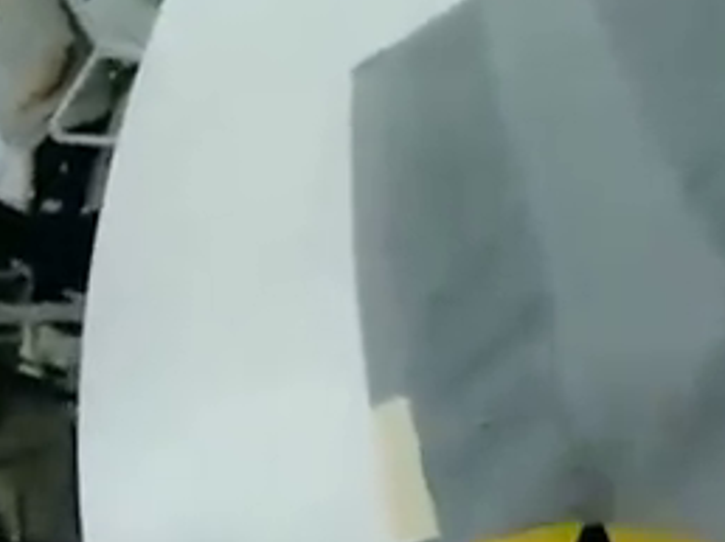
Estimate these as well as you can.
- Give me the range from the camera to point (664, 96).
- 14.4 centimeters
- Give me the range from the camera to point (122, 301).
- 38.2 centimeters
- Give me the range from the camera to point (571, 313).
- 14.3 centimeters
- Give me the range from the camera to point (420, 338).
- 17.7 centimeters
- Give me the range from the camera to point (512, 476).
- 13.9 centimeters
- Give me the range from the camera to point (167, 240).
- 35.3 centimeters
